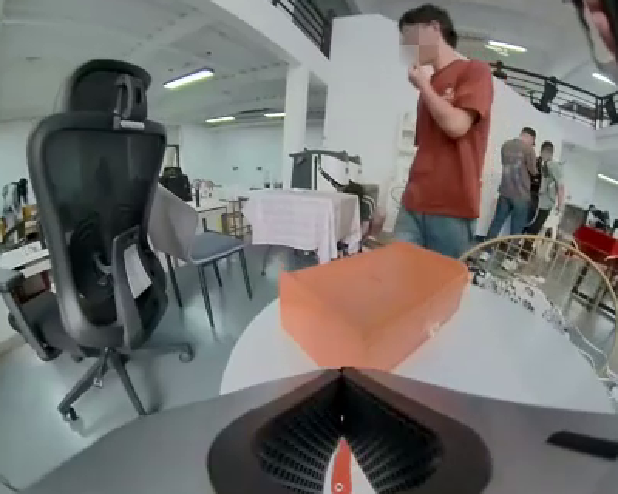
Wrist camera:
Question: For this image, determine the depth of point 314,167. In feet, please. Digits only.
Answer: 8

Question: Which is the far one, point 155,261 or point 326,226?
Answer: point 326,226

Question: Quick one: depth of point 269,179 (feet)? Digits only.
Answer: 17

Question: Distance of point 246,121 relative to point 269,179 (feet)? Digits only.
Answer: 5

